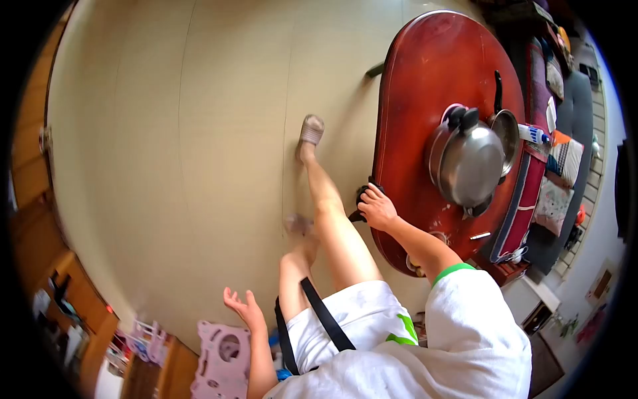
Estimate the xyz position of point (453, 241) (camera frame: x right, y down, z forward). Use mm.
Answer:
(596, 219, 741)

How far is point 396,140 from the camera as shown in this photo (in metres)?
0.540

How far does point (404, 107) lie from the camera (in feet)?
1.658

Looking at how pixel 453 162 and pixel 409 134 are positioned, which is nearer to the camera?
pixel 453 162

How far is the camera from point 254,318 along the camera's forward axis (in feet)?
1.334

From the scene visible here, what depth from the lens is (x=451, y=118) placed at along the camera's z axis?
429mm

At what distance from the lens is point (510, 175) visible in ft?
2.023

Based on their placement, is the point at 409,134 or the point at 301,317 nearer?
the point at 301,317

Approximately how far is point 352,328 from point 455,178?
0.435m

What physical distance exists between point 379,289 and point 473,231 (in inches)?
24.89

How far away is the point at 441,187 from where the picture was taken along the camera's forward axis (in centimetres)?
50.3

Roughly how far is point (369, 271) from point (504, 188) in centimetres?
74.8

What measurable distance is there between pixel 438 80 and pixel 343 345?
2.470 feet

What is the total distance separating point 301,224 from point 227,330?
1334 mm

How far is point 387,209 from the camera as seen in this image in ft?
1.805

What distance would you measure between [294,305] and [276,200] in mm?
654

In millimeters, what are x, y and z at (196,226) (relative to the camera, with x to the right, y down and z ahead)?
(-829, 237, 1189)

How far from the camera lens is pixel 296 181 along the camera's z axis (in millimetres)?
1079

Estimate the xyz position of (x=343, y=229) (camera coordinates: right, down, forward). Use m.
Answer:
(0.066, 0.101, 0.538)

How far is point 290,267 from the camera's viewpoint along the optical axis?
64.7 cm
